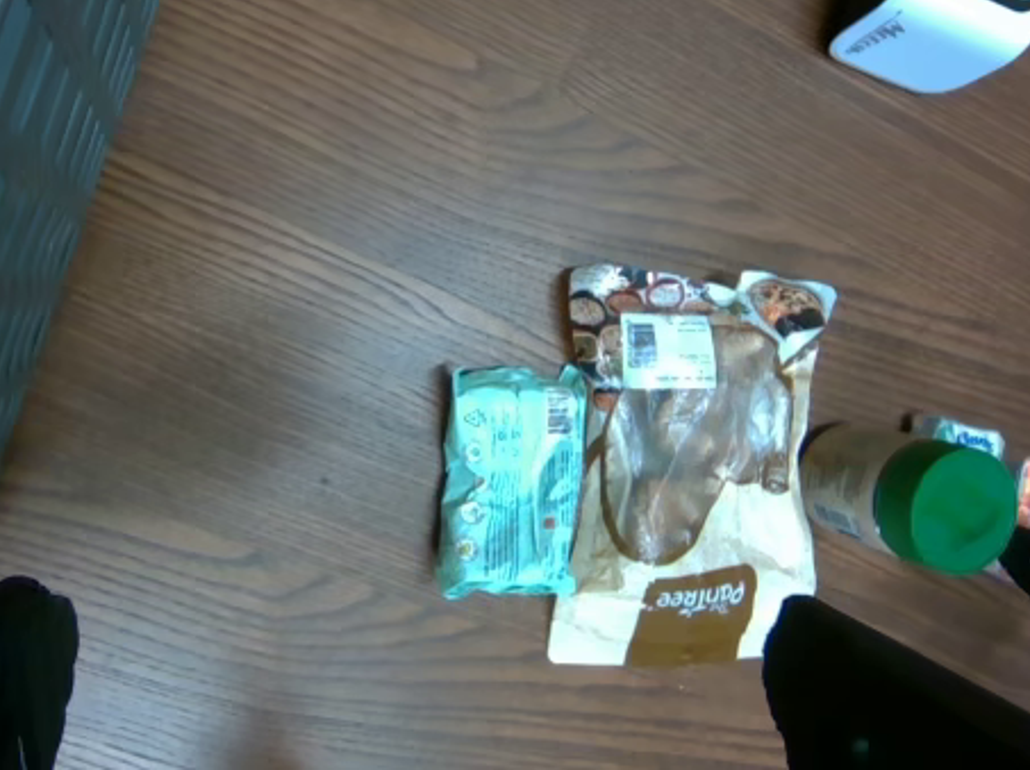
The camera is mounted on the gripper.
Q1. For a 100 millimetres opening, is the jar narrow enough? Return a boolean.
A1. true

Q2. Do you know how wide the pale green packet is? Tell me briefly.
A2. The real-world width of the pale green packet is close to 69 millimetres.

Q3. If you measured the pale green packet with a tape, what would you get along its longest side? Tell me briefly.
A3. In real life, the pale green packet is about 116 millimetres long.

